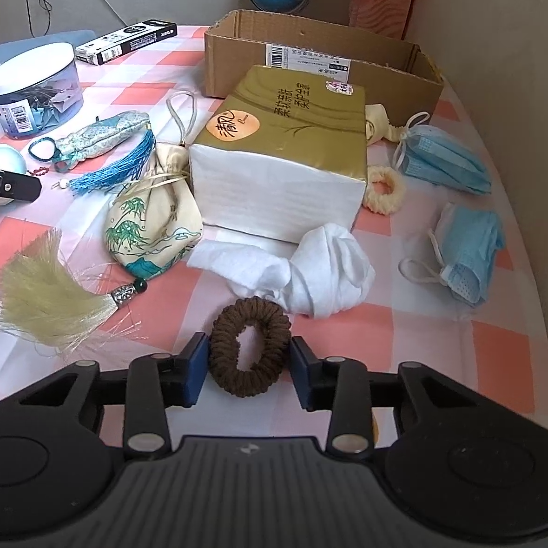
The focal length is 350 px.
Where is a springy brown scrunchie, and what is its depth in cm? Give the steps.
Location: (257, 312)
Endpoints: (238, 396), (258, 297)
Apparent size = √((258 − 238)² + (396 − 297)²) = 101 px
Actual size ≈ 4.7 cm
Depth = focal length × actual size / apparent size = 350 × 4.7 / 101 = 16.3 cm
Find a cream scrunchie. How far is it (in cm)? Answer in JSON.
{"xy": [386, 204], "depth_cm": 23.4}
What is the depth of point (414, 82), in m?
0.26
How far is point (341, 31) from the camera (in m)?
0.35
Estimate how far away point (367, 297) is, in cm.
19.6
